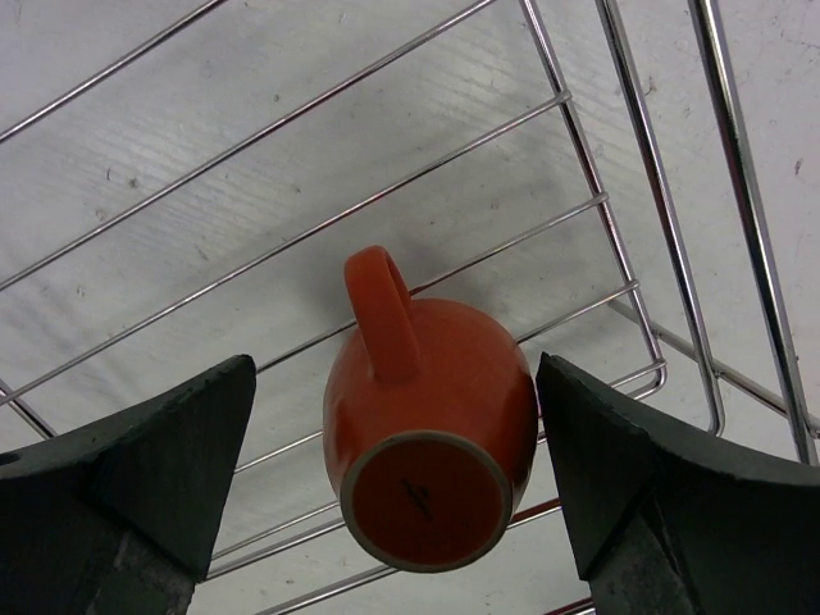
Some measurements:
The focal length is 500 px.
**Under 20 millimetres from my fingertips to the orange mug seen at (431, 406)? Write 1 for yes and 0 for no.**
0

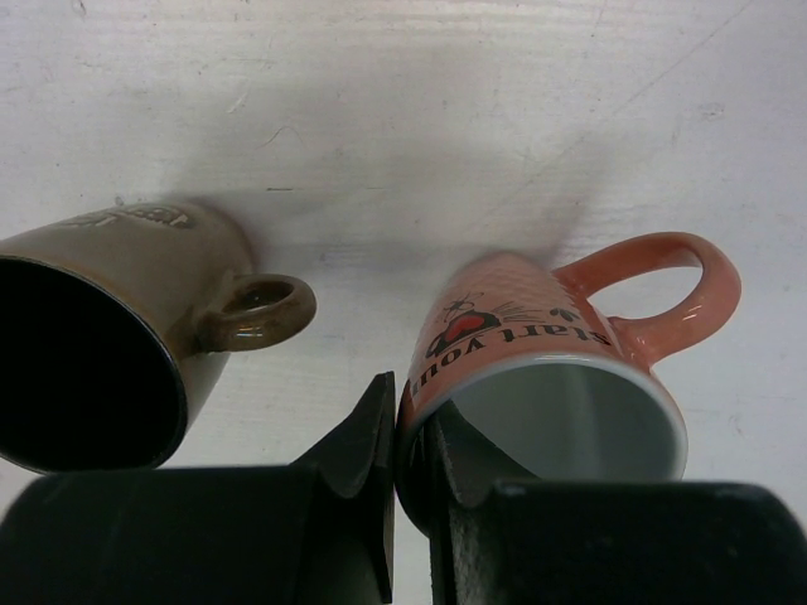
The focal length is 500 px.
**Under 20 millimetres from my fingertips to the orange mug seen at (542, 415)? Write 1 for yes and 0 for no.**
0

